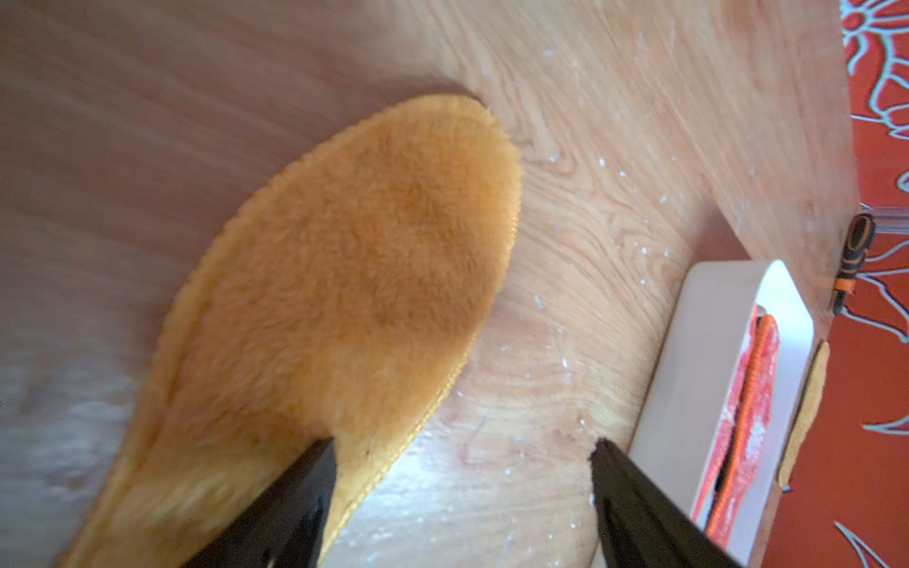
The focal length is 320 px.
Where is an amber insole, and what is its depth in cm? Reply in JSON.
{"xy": [329, 312], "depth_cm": 9.1}
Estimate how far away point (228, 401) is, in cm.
8.0
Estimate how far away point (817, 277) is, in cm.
45.3
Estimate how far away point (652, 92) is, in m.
0.166
